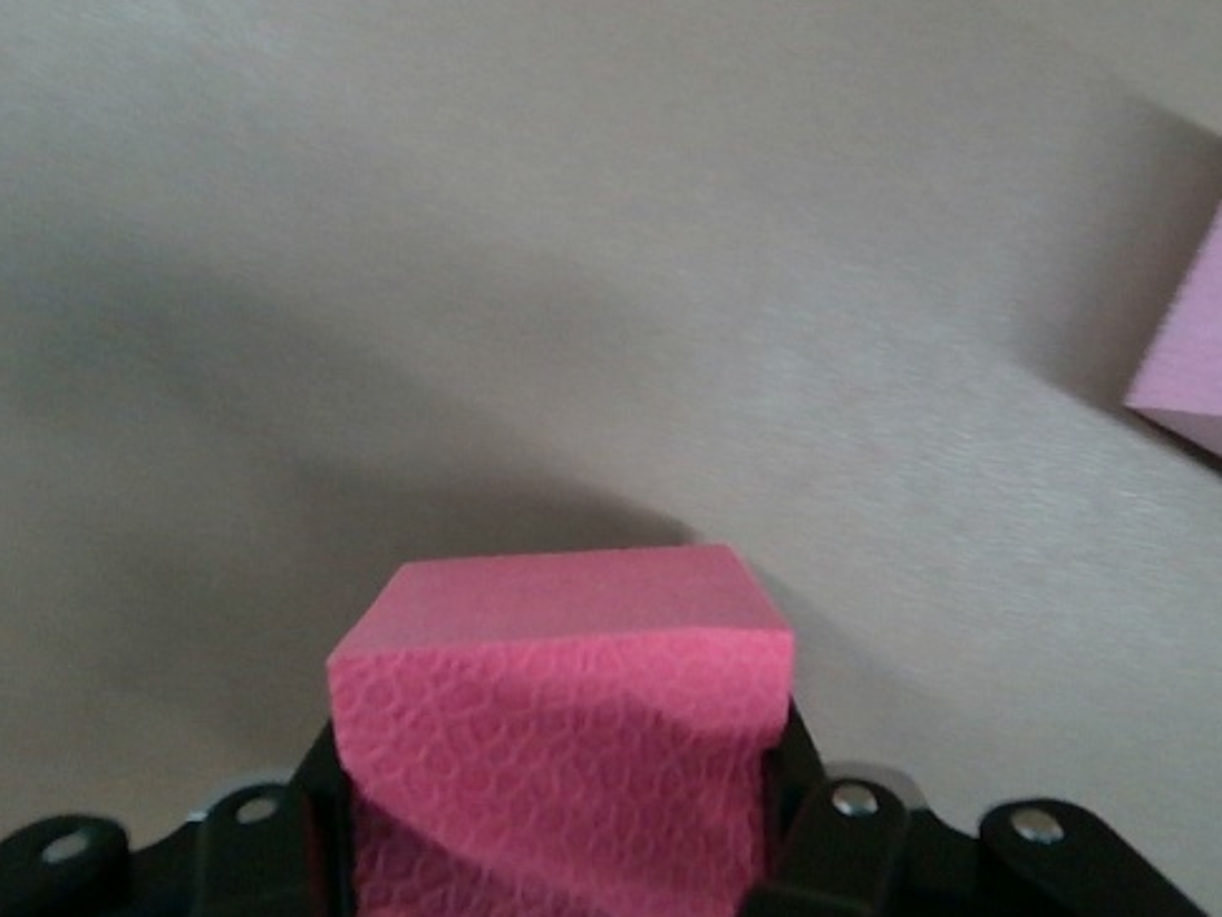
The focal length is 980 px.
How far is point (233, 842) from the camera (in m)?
0.11
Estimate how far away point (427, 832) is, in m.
0.12
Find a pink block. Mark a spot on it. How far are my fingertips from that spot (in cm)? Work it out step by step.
Where the fingertips would meet: pixel (574, 704), depth ~ 16.4 cm
Pink block: pixel (558, 721), depth ~ 12.5 cm
Ahead = object depth - fingertip depth = 12.5 - 16.4 = -3.9 cm
Right of the fingertips ~ 0.1 cm
Down from the fingertips ~ -1.2 cm
Straight-line distance = sqrt(ahead**2 + right**2 + down**2) = sqrt((-3.9)**2 + 0.1**2 + (-1.2)**2) = 4.1 cm
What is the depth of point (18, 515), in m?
0.19
